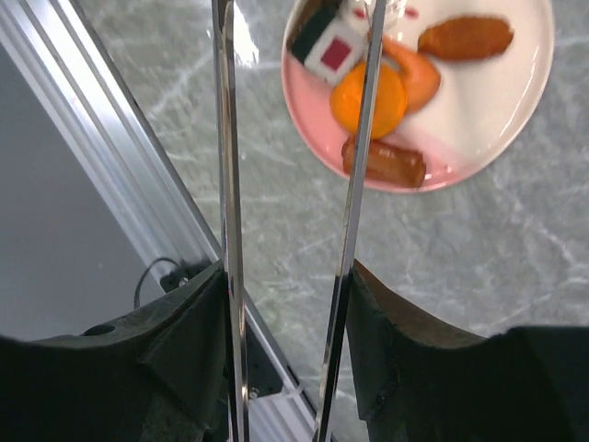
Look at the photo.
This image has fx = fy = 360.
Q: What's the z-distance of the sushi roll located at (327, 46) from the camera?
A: approximately 258 millimeters
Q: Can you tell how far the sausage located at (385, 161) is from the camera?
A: approximately 314 millimeters
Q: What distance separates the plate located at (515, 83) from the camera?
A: approximately 286 millimeters
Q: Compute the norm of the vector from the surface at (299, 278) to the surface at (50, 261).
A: approximately 311 millimeters
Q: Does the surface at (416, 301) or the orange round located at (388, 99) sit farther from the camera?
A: the surface at (416, 301)
